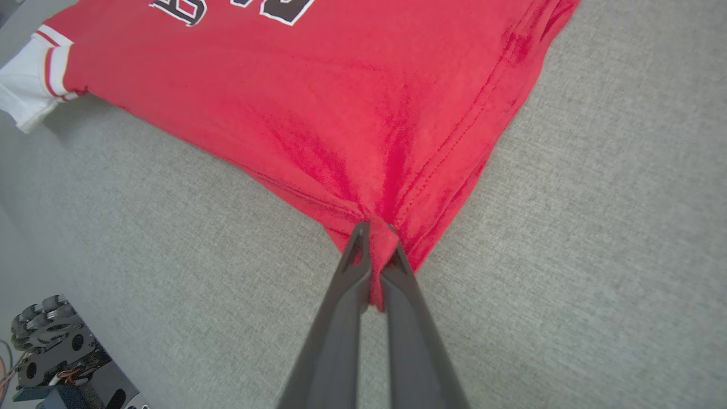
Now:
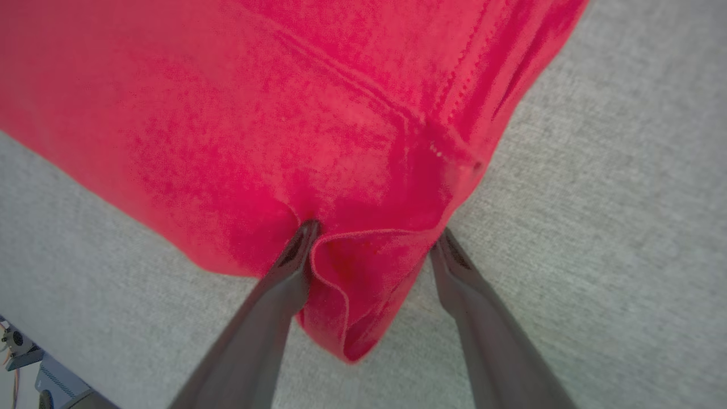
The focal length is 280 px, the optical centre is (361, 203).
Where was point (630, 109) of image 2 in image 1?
[598, 200]
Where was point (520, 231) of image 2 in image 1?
[535, 270]
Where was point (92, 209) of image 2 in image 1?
[234, 231]
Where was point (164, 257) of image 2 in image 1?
[279, 270]
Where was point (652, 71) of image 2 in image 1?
[609, 180]
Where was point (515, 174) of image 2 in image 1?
[530, 232]
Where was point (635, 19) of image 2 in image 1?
[595, 152]
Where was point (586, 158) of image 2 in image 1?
[574, 227]
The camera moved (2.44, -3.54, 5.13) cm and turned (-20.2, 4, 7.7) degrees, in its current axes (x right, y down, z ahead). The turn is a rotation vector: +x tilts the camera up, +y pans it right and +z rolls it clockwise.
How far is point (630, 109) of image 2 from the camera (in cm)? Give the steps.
In image 1: (598, 200)
Lens distortion: too large to triangulate
Estimated depth: about 7.5 cm
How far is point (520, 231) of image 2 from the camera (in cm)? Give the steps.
In image 1: (535, 270)
Lens distortion: small
Without the rotation = (535, 270) rotated by (20.2, -4, -7.7) degrees = (508, 148)
Disparity in y = 148 - 231 = -83 px
Pixels from centre = 148 - 203 = -55 px
Depth = (focal length * move down - pixels from centre * move ahead) / disparity = (280 * (-3.54) - (-55) * 5.13) / (-83) = (-991.2 - (-282.15)) / (-83) = -709.05 / (-83) = 8.5 cm
